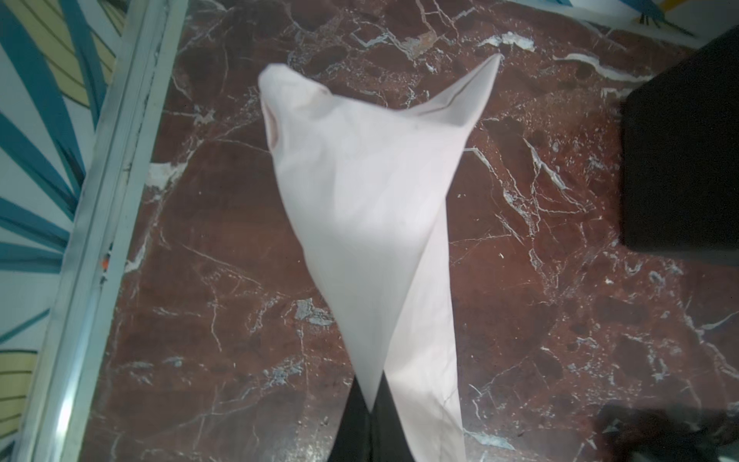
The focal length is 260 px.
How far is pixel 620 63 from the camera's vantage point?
0.25 meters

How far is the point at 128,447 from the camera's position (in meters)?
0.18

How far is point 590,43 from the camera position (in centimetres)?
25.3

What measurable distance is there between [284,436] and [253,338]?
0.229 ft

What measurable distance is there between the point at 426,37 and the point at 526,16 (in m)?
0.10

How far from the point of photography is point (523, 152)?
0.23 metres

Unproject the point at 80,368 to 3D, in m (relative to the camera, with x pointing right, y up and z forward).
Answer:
(-0.209, -0.094, 0.187)

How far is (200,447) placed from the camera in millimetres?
183

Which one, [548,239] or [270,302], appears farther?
[548,239]

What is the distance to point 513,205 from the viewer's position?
22.6 centimetres

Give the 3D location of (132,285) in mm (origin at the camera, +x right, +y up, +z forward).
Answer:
(-173, -38, 189)

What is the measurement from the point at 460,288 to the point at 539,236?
0.09 meters

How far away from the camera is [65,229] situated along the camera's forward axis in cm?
22.8

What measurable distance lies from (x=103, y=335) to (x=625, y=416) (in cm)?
41.5

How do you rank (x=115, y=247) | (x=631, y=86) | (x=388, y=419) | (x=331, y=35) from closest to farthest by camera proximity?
(x=388, y=419)
(x=115, y=247)
(x=331, y=35)
(x=631, y=86)

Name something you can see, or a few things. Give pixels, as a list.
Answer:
- empty pink sleeve [359, 191]

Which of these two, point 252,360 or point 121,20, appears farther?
point 121,20

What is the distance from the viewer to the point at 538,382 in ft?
0.70
